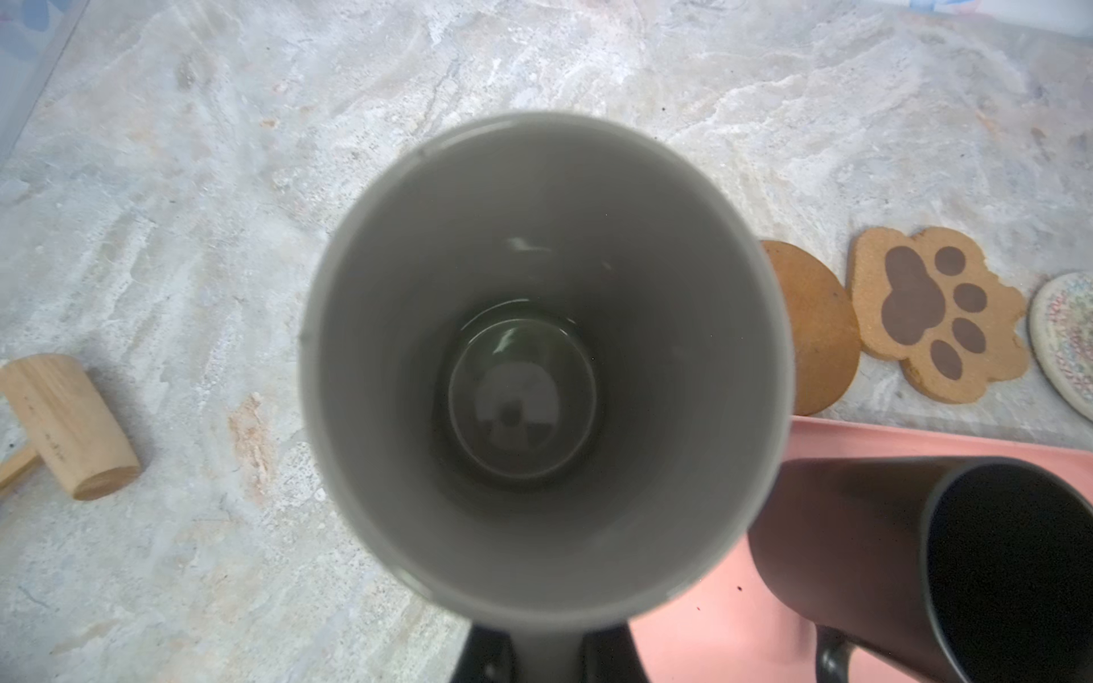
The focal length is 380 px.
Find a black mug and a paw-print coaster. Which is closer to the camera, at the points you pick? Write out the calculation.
Black mug: pixel (962, 520), depth ≈ 16.8 cm
Paw-print coaster: pixel (939, 314), depth ≈ 25.4 cm
Comparison: 16.8 < 25.4
Answer: black mug
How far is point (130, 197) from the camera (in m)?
0.245
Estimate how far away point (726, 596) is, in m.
0.208
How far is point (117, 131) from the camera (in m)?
0.256
